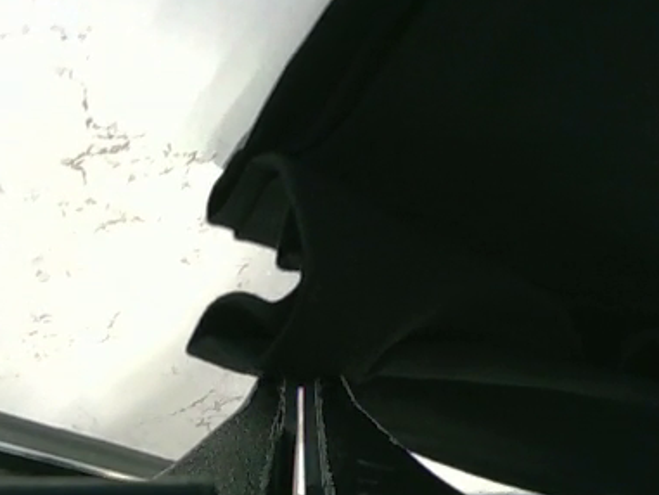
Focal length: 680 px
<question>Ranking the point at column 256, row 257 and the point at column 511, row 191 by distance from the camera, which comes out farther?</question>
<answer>point at column 256, row 257</answer>
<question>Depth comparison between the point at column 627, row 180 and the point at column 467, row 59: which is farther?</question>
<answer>point at column 627, row 180</answer>
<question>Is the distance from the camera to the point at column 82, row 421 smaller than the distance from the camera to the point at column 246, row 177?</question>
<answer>No</answer>
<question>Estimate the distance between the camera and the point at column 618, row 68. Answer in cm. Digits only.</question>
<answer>17.4</answer>
